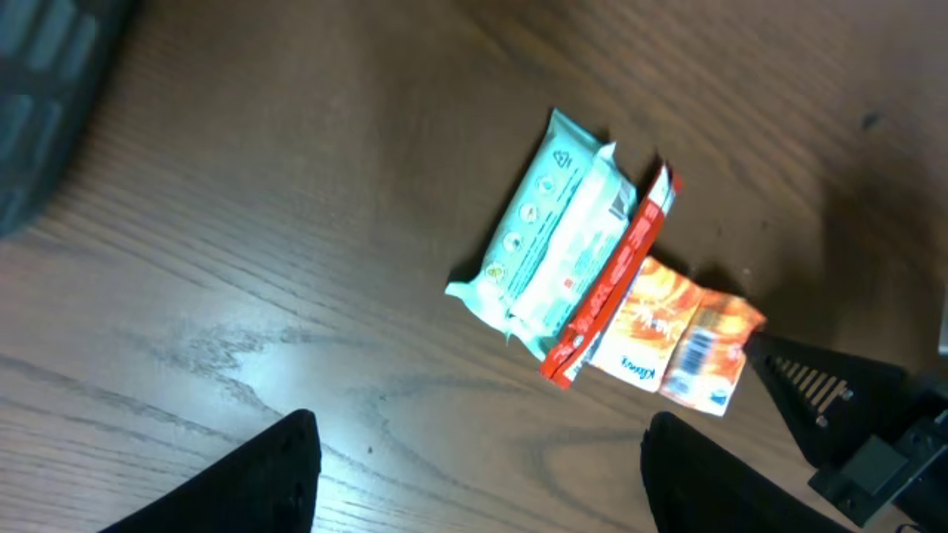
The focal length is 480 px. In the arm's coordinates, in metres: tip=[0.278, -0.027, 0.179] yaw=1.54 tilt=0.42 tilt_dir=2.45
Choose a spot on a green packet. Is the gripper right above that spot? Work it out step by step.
Green packet: at (565, 222)
Where the gripper would land: (386, 283)
Gap right in the image ≈ 0.098 m
Gap up in the image ≈ 0.036 m
Image right, in the arm's axes = (cos(yaw), sin(yaw)) = (cos(1.54), sin(1.54)) = (0.031, 1.000)
Image up, in the arm's axes = (-sin(yaw), cos(yaw)) = (-1.000, 0.031)
Move = gap right * image right + gap up * image up = 0.098 * (0.031, 1.000) + 0.036 * (-1.000, 0.031) = (-0.033, 0.099) m
New position = tip + move = (0.278, -0.027) + (-0.033, 0.099) = (0.245, 0.072) m
Distance to move = sqrt((-0.033)^2 + 0.099^2) = 0.104 m
Lined up (within 0.02 m)? 0.104 >= 0.02, so no
